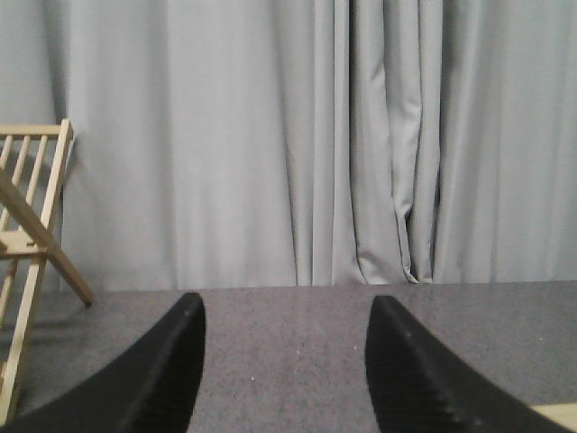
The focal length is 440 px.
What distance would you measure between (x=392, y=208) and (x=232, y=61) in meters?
0.336

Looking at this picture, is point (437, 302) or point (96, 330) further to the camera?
point (437, 302)

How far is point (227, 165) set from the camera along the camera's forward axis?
0.695 m

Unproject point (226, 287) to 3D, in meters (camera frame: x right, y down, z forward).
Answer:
(-0.103, 0.148, 0.740)

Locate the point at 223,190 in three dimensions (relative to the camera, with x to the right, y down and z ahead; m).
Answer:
(-0.104, -0.012, 0.705)

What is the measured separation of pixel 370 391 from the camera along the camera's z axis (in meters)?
0.114

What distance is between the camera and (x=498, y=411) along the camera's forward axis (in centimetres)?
6.8

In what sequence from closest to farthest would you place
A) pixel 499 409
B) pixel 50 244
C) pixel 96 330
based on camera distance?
pixel 499 409 → pixel 50 244 → pixel 96 330

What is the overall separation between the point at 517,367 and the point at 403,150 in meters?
0.331

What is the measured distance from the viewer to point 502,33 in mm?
710

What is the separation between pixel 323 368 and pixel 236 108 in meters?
0.389

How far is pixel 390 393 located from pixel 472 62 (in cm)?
68.4

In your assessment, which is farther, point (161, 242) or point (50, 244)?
point (161, 242)

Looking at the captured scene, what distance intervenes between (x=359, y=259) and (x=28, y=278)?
0.484m

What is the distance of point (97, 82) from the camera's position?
64.1 cm

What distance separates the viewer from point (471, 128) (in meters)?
0.707

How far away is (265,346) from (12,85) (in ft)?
1.659

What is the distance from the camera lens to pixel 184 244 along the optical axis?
0.726m

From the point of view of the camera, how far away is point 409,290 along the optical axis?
2.384 feet

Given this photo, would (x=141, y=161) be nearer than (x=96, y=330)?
No

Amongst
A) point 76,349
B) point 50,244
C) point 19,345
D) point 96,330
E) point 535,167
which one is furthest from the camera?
point 535,167

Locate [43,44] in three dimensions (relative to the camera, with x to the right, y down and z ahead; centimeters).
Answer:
(-34.7, -21.8, 63.5)

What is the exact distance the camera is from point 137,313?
647 millimetres
